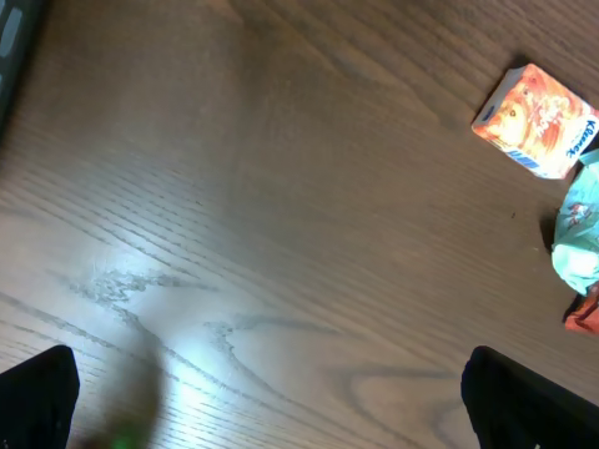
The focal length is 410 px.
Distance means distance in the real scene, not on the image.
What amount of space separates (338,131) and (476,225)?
13.8 centimetres

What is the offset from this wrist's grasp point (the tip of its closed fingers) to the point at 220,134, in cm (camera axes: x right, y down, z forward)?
(-4.9, -9.9, 19.4)

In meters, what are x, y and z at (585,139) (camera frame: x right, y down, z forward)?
(0.204, -0.061, 0.304)

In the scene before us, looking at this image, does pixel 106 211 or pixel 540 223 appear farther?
pixel 540 223

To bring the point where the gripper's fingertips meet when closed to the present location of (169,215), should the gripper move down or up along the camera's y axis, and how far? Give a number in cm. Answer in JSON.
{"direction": "up", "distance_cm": 4.1}

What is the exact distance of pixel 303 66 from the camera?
289mm

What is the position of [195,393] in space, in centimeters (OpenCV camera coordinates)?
(-8.7, 14.1, 33.0)

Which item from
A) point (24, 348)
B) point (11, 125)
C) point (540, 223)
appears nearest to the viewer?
point (11, 125)

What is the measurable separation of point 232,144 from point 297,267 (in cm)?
10.8

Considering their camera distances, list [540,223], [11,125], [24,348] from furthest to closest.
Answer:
[540,223], [24,348], [11,125]

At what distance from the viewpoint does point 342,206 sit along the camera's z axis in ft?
1.039

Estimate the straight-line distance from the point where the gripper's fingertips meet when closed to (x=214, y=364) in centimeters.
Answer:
25.4

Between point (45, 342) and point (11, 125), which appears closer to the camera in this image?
point (11, 125)

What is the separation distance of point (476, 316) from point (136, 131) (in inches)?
12.32

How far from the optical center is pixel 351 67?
0.967ft

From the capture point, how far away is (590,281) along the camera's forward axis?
1.118ft

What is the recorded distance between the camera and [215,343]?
0.324 meters

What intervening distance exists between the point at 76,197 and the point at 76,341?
11.4 cm

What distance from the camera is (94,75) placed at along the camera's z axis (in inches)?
10.47

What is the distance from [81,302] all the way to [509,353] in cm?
36.5

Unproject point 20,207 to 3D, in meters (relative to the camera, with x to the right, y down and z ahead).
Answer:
(-0.201, -0.012, 0.276)

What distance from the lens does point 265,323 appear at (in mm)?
327

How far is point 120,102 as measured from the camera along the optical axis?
27.3cm

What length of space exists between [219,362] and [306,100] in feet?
0.713

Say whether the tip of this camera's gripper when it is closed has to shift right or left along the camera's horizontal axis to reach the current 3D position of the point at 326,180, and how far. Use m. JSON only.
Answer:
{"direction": "right", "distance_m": 0.028}

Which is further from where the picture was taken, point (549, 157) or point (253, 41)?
point (549, 157)

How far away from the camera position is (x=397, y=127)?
0.310m
